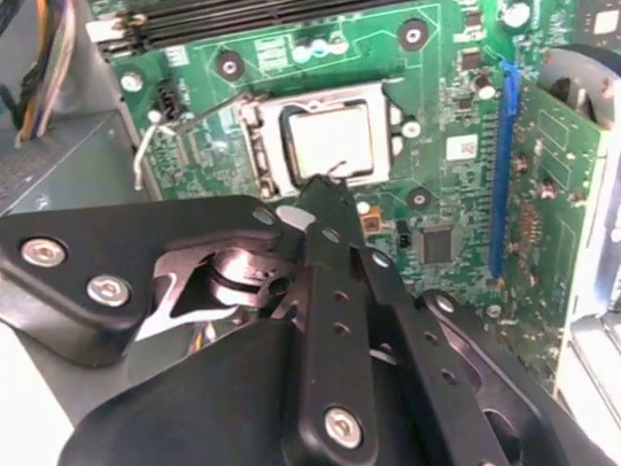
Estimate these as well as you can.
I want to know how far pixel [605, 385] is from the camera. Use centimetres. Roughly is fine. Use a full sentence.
The z-distance from the camera to pixel [605, 385] is 22 centimetres.
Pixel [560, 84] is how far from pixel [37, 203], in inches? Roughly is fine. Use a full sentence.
The 3D distance between pixel [37, 203] and pixel [560, 84] comes to 7 inches.
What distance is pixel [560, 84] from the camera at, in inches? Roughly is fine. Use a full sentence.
In this image, the depth of pixel [560, 84] is roughly 6 inches.
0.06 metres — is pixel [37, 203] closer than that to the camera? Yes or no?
no
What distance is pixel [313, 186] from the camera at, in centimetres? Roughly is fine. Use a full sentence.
The range from the camera to pixel [313, 186] is 15 centimetres.
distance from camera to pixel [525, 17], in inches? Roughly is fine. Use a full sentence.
The estimated depth of pixel [525, 17] from the camera is 7 inches.
